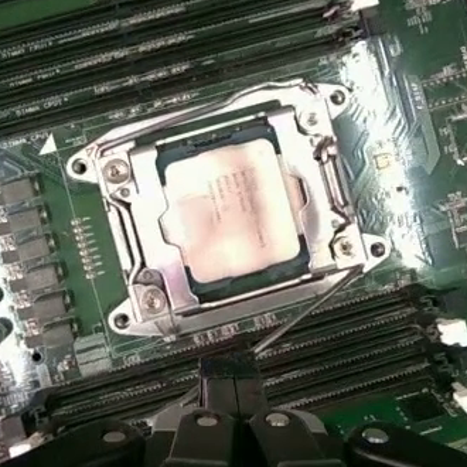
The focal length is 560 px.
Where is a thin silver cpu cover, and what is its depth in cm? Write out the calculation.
Position in the image: (229, 204)
Opposite edges: (115, 239), (343, 176)
Size in pixels = sqrt((343 - 115)**2 + (239 - 176)**2) = 237 px
Physical size ~ 8.2 cm
Distance = focal length * physical size / size in pixels = 560 * 8.2 / 237 = 19.4 cm
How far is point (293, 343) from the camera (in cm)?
19.7
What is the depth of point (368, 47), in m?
0.20
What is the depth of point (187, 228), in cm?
19.1
